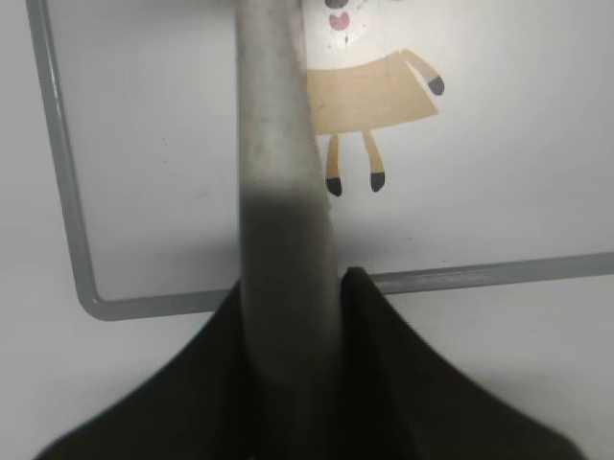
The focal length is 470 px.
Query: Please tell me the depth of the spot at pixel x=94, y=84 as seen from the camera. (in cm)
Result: ~17.9 centimetres
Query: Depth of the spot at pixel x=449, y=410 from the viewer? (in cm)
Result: ~6.5 centimetres
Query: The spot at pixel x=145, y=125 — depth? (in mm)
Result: ~179 millimetres
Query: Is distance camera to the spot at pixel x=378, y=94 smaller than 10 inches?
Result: yes
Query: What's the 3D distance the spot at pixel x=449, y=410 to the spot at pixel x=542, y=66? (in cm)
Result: ~13.7 centimetres
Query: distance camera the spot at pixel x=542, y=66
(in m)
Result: ~0.161 metres
